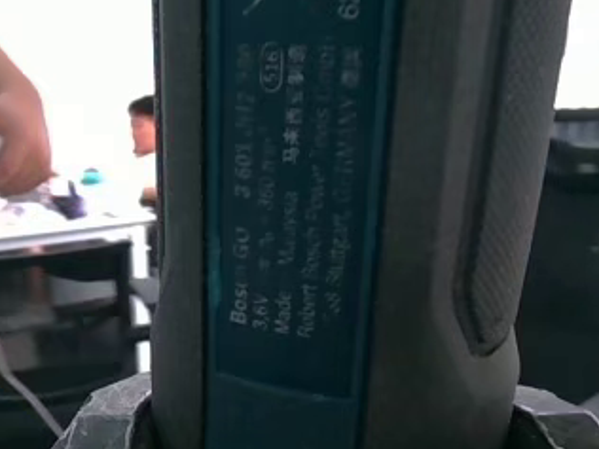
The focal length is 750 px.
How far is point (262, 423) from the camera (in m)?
0.07
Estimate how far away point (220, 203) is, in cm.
6.3
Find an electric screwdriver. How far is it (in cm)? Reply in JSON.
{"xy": [361, 52], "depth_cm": 5.8}
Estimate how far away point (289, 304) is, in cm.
6.4
